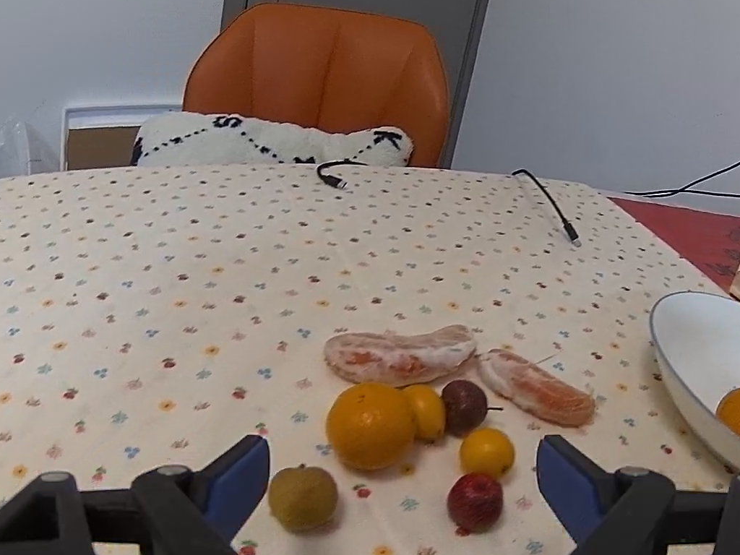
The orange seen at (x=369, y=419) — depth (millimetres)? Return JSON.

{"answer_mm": 219}

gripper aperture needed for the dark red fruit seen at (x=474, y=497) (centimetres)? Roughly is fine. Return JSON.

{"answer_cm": 2}

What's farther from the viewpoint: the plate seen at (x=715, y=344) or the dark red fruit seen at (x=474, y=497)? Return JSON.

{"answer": "plate"}

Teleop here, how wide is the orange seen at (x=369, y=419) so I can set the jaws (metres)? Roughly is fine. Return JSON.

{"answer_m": 0.04}

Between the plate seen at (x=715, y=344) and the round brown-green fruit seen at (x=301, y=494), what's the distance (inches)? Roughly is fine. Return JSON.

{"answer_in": 13}

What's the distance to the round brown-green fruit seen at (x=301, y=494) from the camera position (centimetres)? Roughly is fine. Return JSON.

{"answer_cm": 19}

